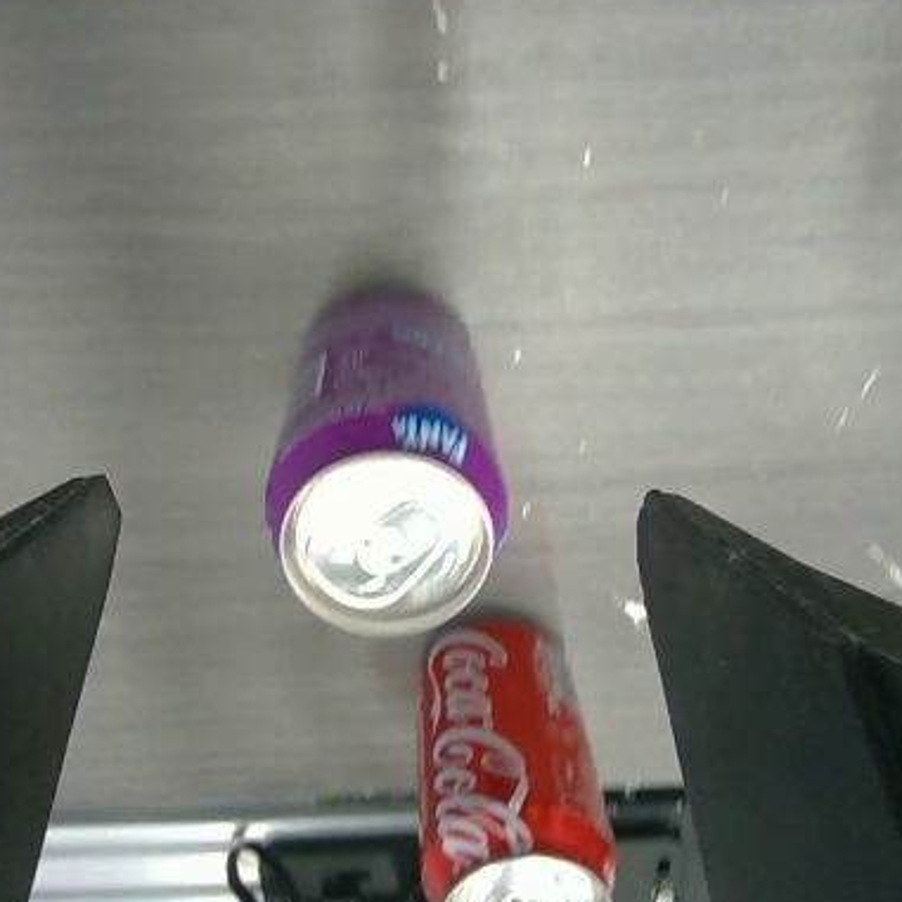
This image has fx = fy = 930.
<question>In this image, is the purple Fanta can at pixel [384, 484] narrower than 10 centimeters?
A) Yes
B) No</question>
<answer>A</answer>
<question>From the red Coca-Cola can at pixel [517, 839], how far is the purple Fanta can at pixel [384, 484]?
A) 13.5 centimeters
B) 23.7 centimeters
C) 41.6 centimeters</question>
<answer>A</answer>
